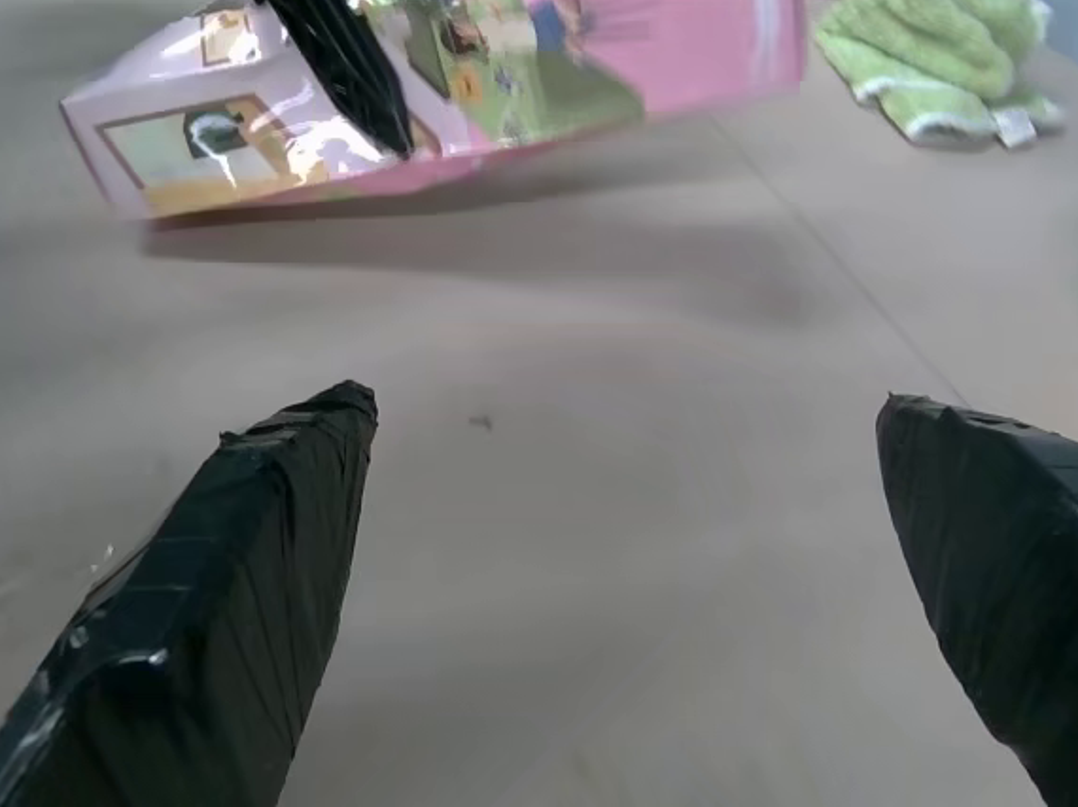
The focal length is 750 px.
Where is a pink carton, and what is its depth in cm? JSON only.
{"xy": [543, 46], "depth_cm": 28.9}
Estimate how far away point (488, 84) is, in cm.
29.4
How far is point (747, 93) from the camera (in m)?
0.302
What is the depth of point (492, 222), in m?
0.344
